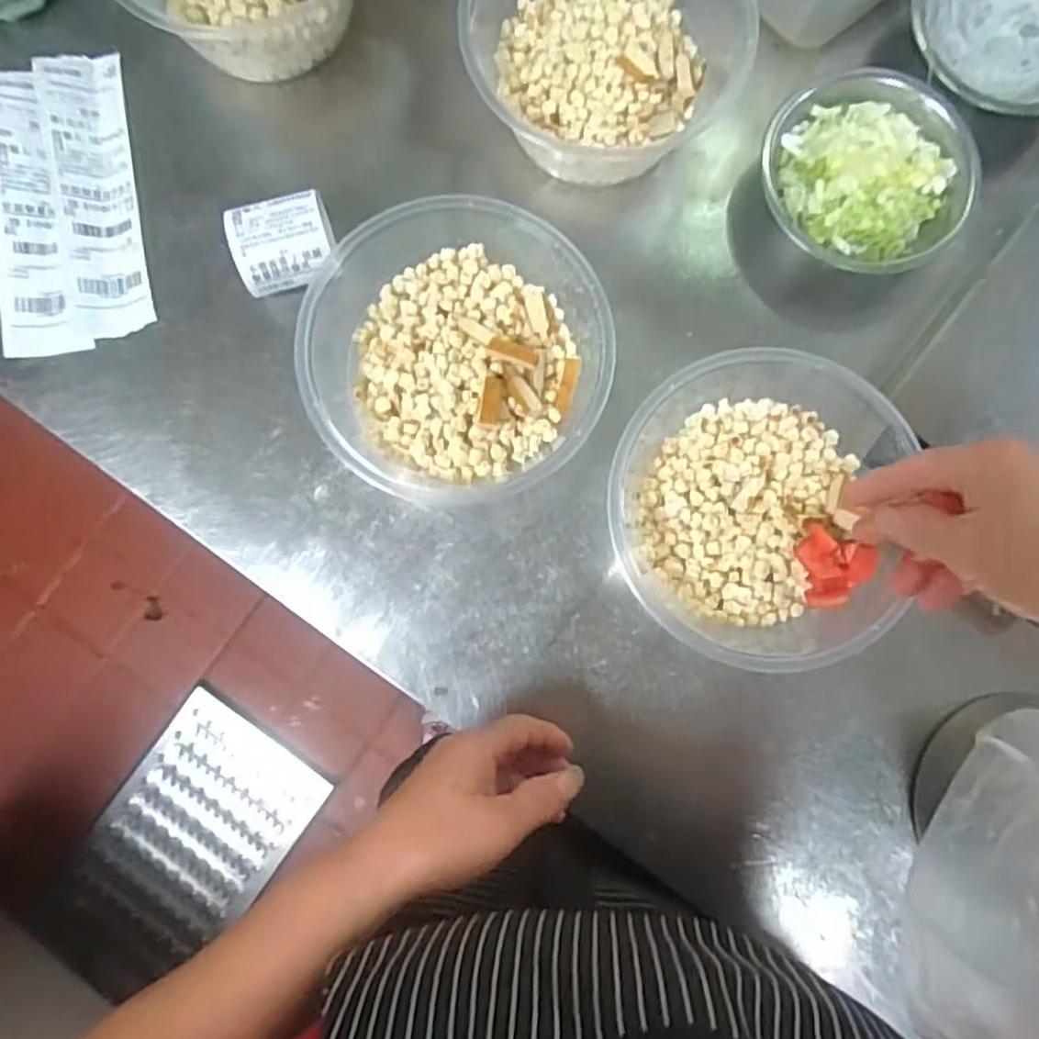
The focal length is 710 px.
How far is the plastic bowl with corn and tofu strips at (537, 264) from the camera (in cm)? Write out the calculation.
Opposite edges: (293, 351), (616, 351)
Physical size ≈ 19.2 cm
Size in the image = 616 − 293 = 323 px
Depth = focal length × physical size ÷ size in the image = 710 × 19.2 ÷ 323 = 42.2 cm
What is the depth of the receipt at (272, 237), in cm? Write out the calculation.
Opposite edges: (231, 257), (331, 229)
Physical size ≈ 6.5 cm
Size in the image = √((331 − 231)² + (257 − 229)²) = 104 px
Depth = focal length × physical size ÷ size in the image = 710 × 6.5 ÷ 104 = 44.4 cm
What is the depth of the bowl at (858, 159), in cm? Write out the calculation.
Opposite edges: (760, 171), (981, 171)
Physical size ≈ 14.2 cm
Size in the image = 981 − 760 = 221 px
Depth = focal length × physical size ÷ size in the image = 710 × 14.2 ÷ 221 = 45.6 cm
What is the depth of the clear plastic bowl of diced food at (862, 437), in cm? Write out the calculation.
Opposite edges: (761, 346), (761, 673)
Physical size ≈ 18.9 cm
Size in the image = 673 − 346 = 327 px
Depth = focal length × physical size ÷ size in the image = 710 × 18.9 ÷ 327 = 41.0 cm
